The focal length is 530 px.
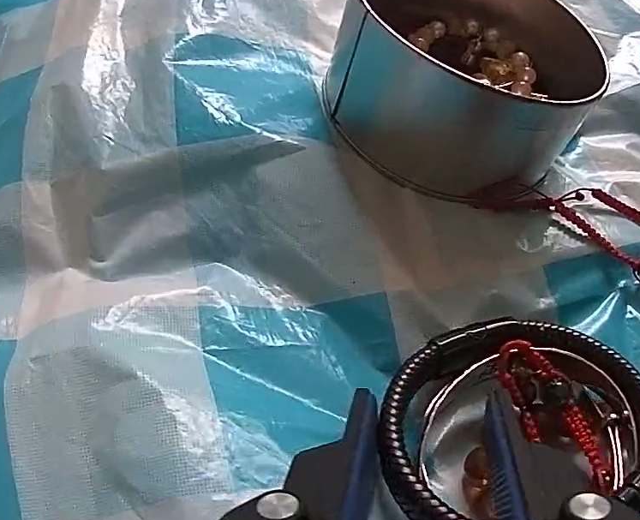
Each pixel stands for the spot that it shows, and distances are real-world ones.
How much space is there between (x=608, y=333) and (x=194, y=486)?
132mm

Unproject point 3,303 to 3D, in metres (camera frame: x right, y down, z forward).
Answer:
(-0.095, 0.012, 0.136)

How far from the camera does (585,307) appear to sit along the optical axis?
6.13 inches

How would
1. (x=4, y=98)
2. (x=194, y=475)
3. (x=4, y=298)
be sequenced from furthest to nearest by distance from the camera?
(x=4, y=98) → (x=4, y=298) → (x=194, y=475)

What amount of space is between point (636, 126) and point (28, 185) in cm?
24.9

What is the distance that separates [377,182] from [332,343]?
6.0cm

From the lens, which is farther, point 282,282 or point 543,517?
point 282,282

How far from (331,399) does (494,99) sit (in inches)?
3.76

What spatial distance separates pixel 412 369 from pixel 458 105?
0.254 ft

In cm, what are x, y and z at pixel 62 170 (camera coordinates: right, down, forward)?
(-8.5, -2.9, 15.5)

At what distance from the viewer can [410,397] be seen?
4.85 inches

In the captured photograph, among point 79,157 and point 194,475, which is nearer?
point 194,475

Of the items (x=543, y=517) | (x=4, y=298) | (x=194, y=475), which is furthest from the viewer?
(x=4, y=298)

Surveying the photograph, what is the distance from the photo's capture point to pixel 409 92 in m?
0.152

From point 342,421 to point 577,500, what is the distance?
68 millimetres

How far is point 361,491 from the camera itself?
0.286 ft

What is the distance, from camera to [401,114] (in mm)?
160

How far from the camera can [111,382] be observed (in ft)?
0.386

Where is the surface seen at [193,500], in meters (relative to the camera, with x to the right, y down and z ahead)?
(-0.029, 0.049, 0.101)

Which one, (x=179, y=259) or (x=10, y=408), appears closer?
(x=10, y=408)

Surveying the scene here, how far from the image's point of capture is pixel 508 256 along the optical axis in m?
0.165

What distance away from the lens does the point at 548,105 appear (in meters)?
0.143

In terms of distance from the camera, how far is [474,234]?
16.9 centimetres
